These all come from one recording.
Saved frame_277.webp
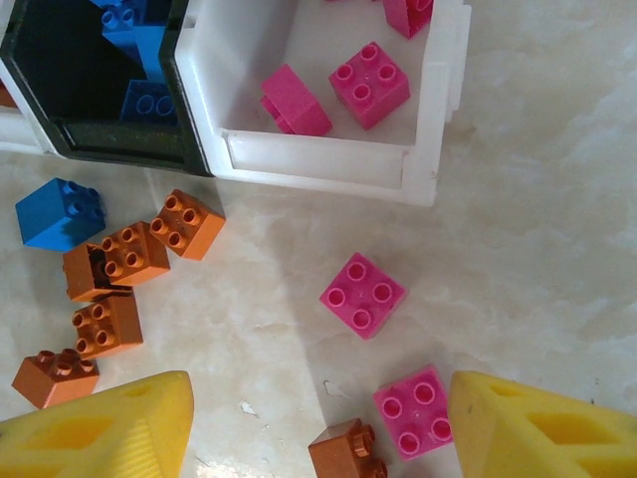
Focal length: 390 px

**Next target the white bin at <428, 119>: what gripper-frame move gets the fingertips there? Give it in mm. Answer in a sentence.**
Seen from the gripper's frame, the fingertips reach the white bin at <428, 119> by moving 43 mm right, 49 mm up and 92 mm forward.

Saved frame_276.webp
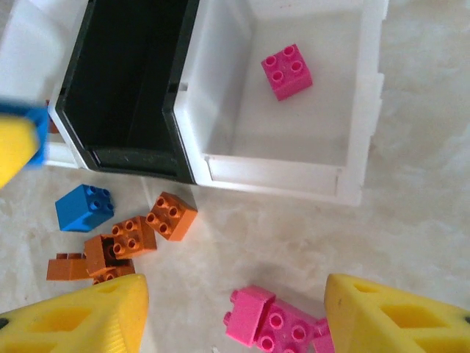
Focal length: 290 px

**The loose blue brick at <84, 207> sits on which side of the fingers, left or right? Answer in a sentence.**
To bring the tool in line with the loose blue brick at <84, 207>, nudge it left.

